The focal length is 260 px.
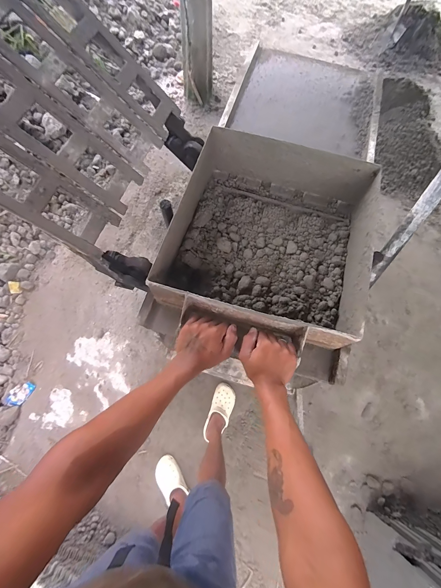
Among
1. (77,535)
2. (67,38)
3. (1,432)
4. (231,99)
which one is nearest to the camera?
(67,38)

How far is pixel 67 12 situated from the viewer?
0.59m

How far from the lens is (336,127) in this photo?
3.082ft

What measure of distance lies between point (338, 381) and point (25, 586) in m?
0.57

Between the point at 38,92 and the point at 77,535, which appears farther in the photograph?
the point at 77,535

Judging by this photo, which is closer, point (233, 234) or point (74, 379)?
point (233, 234)

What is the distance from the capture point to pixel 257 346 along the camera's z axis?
520mm

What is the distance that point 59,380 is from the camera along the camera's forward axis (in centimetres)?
140.0

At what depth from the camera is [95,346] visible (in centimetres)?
144.4

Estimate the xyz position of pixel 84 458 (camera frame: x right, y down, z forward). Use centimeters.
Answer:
(-15.5, 18.7, 29.8)

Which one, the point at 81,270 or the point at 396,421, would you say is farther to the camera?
the point at 81,270

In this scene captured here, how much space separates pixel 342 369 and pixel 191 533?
19.77 inches

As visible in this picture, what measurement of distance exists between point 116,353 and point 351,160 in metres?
1.37

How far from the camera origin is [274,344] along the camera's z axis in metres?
0.51

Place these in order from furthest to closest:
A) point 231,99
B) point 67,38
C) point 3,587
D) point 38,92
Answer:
1. point 231,99
2. point 67,38
3. point 38,92
4. point 3,587

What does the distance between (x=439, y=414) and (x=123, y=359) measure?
71.59 inches

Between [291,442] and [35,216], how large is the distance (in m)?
0.59

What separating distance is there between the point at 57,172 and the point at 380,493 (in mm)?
1785

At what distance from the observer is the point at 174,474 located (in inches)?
46.59

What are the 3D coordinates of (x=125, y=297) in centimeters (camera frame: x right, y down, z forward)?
(-55.8, 2.3, 154.4)

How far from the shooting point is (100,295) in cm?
154.8

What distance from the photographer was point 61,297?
1584mm

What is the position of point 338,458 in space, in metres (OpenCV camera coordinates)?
(0.603, 0.840, 1.341)
